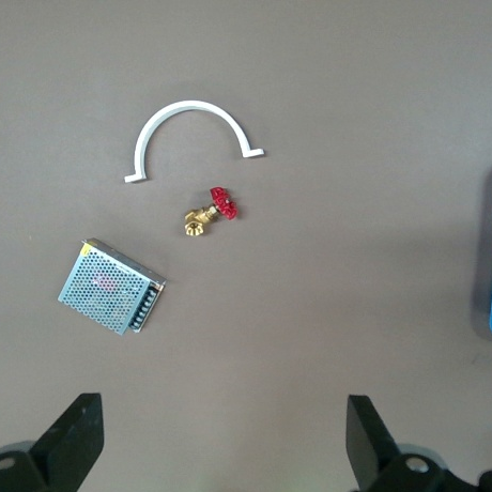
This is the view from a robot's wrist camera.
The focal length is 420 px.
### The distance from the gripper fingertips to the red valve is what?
about 427 mm

